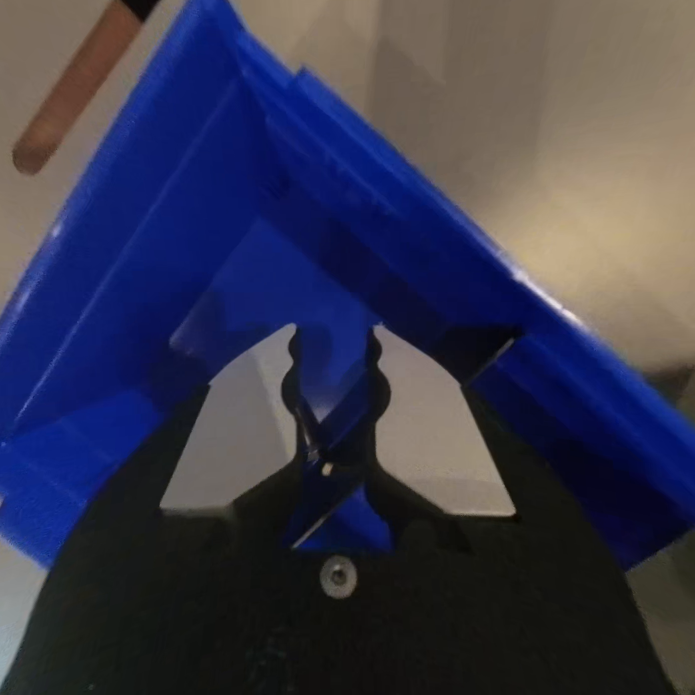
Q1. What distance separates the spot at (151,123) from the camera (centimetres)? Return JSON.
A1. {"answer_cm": 10}

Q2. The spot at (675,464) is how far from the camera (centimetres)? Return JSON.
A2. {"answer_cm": 13}

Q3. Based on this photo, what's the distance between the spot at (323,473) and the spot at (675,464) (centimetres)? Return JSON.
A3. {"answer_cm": 16}

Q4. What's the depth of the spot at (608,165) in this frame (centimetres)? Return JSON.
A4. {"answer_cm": 18}

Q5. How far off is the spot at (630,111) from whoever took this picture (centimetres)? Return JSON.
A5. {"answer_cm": 18}

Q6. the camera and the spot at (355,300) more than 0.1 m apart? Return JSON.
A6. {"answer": true}

